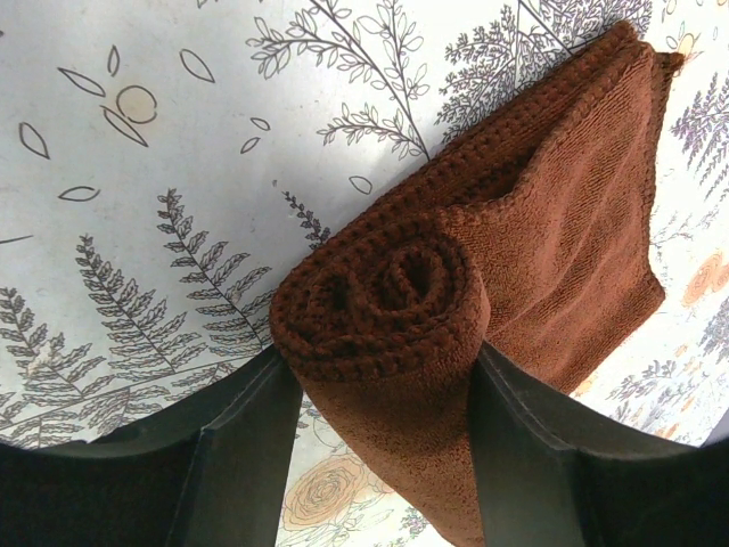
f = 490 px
the spot at pixel column 222, row 411 range from camera: 0.09 m.
estimated depth of the spot at pixel column 583, row 84: 0.15 m.
lens-to-spot at pixel column 209, row 517 distance: 0.07 m.
